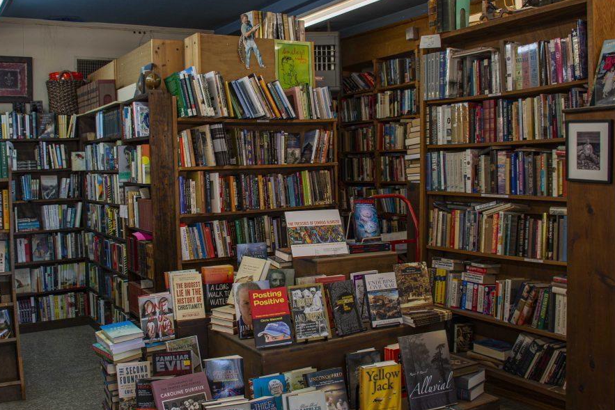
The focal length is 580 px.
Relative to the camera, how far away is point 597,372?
3134 mm

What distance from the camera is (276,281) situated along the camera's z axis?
2913mm

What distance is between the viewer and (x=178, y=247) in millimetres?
4190

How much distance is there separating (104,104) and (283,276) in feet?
12.0

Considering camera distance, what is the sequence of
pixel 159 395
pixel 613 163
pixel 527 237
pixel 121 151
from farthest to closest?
pixel 121 151 > pixel 527 237 > pixel 613 163 > pixel 159 395

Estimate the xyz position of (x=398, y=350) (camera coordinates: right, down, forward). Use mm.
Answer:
(410, 657, 2698)

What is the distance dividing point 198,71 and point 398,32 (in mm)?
3541

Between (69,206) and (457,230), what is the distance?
4.51 metres

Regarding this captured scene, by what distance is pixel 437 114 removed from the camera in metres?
4.29

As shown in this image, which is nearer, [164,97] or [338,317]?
[338,317]

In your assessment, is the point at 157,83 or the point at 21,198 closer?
the point at 157,83

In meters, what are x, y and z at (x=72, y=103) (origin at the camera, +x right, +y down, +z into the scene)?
(-2.77, -1.20, 6.71)

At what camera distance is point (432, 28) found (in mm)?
4285

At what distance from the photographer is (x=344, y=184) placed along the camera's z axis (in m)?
7.95

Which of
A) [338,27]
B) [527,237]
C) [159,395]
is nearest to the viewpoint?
[159,395]

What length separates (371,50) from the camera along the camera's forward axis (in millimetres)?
7643

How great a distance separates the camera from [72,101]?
6.70 meters

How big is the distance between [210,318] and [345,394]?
0.85 m

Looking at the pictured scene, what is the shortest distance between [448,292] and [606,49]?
1899mm

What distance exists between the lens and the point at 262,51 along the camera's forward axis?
467 centimetres

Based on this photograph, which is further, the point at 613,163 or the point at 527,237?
the point at 527,237

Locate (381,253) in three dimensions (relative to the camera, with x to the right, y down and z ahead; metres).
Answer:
(0.40, 0.26, 3.23)

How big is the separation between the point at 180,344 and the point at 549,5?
9.28 feet
